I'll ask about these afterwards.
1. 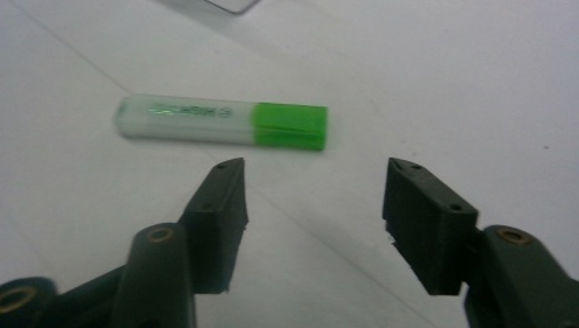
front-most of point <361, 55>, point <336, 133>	point <336, 133>
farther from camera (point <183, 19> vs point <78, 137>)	point <183, 19>
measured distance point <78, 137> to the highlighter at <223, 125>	0.093 metres
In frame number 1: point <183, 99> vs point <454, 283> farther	point <183, 99>
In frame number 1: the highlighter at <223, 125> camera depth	0.162 metres
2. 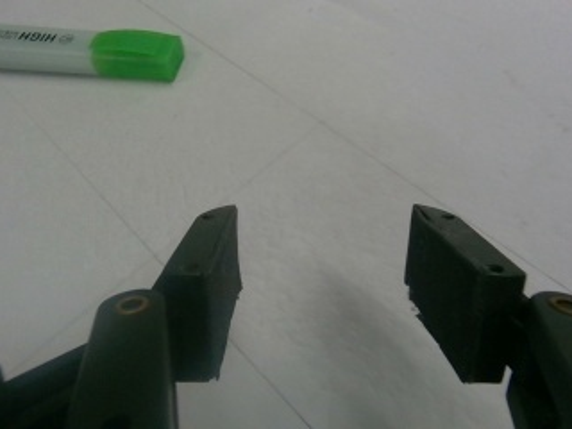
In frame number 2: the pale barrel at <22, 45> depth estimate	0.193 metres
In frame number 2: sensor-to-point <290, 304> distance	0.136 metres
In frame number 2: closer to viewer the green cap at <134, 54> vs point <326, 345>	point <326, 345>
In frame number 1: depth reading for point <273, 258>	0.142 metres
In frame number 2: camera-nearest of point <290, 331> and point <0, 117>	point <290, 331>
